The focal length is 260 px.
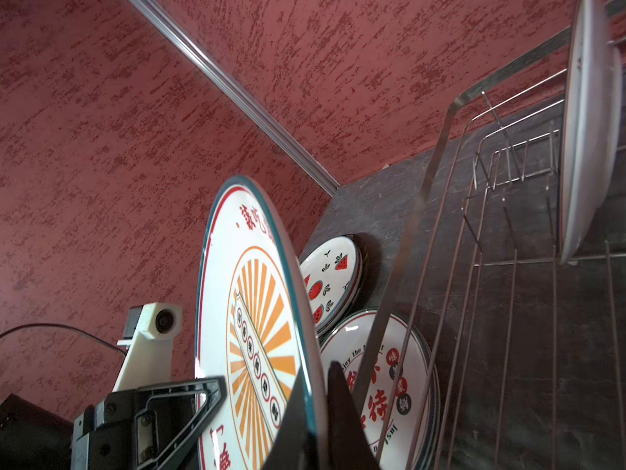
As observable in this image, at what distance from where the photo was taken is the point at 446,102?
18.80 inches

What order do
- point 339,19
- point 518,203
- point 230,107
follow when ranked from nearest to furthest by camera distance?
point 518,203 → point 339,19 → point 230,107

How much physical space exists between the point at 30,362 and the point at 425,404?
2.344 feet

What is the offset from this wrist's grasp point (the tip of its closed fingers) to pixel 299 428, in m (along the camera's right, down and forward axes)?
(-0.004, -0.002, -0.027)

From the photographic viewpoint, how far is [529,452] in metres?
0.191

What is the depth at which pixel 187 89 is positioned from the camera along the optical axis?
0.695 metres

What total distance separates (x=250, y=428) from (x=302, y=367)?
11.9 cm

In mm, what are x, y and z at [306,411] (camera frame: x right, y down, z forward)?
(-2, 45, 73)

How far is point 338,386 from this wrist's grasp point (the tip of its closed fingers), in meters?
0.017

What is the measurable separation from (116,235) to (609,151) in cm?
76.1

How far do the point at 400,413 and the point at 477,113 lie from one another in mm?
473

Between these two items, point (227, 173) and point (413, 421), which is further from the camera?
point (227, 173)

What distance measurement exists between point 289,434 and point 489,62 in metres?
0.520

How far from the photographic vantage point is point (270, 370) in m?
0.132

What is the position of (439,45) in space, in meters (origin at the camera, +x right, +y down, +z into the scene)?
(0.201, -0.283, 0.409)

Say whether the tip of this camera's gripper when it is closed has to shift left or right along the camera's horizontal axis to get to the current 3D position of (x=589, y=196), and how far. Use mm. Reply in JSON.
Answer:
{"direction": "right", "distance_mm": 153}

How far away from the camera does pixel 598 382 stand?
18.3 centimetres

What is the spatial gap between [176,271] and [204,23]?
0.560 meters

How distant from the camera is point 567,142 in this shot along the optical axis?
0.458 feet

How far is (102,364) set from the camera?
0.574 m

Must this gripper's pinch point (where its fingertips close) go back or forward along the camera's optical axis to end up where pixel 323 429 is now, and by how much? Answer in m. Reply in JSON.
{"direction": "back", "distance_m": 0.029}

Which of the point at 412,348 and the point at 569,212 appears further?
the point at 412,348

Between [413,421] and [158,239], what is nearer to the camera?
[413,421]

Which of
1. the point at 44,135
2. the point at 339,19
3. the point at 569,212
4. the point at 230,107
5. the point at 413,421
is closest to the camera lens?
the point at 569,212

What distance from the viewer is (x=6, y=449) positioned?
0.206 meters

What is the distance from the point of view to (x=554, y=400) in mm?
193

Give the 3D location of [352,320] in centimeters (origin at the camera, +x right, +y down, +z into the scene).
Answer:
(5.6, 11.1, 37.2)
